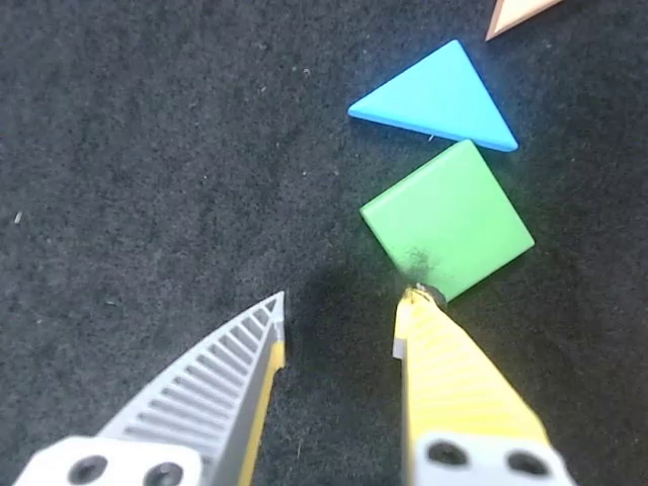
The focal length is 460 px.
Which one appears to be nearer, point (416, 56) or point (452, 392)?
point (452, 392)

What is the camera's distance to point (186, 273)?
0.438 feet

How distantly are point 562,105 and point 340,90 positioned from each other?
0.205 feet

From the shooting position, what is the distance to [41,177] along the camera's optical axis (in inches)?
5.18

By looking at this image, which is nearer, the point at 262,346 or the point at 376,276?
the point at 262,346

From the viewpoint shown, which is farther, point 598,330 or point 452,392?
point 598,330

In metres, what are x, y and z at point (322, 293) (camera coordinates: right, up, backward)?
(0.003, -0.016, -0.134)

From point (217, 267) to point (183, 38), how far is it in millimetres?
65

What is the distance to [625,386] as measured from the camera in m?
0.137

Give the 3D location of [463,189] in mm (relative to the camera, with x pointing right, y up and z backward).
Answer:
(41, 13, -125)

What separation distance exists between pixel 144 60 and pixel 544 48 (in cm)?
11.2

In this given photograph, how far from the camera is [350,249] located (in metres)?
0.133

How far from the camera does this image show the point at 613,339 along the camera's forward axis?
0.136 m

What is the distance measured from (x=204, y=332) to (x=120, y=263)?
0.102 ft

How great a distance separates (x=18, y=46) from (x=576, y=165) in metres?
0.161

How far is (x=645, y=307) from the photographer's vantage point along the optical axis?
0.135 m

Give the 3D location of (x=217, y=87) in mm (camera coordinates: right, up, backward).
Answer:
(-27, 42, -129)

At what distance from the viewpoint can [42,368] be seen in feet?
0.447

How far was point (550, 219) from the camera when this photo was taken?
13.3 centimetres

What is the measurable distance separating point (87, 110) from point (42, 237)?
39mm

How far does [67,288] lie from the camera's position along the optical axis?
0.134 m
